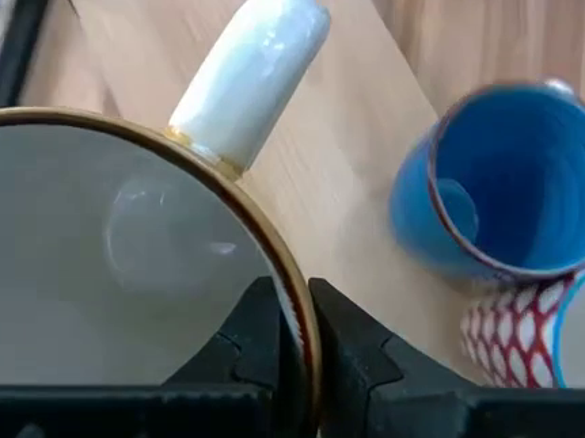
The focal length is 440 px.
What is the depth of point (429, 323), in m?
0.28
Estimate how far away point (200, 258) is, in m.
0.12
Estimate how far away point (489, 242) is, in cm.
26.7
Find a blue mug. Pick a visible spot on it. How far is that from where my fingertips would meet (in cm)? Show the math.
Where the fingertips would meet: at (297, 300), depth ≈ 11.0 cm
Blue mug: at (512, 194), depth ≈ 25.0 cm
Forward = object depth − fingertip depth = 25.0 − 11.0 = 14.0 cm
Right of the fingertips ≈ 13.6 cm
Down from the fingertips ≈ -3.6 cm
Straight-line distance = √(forward² + right² + down²) = √(14.0² + 13.6² + (-3.6)²) = 19.8 cm
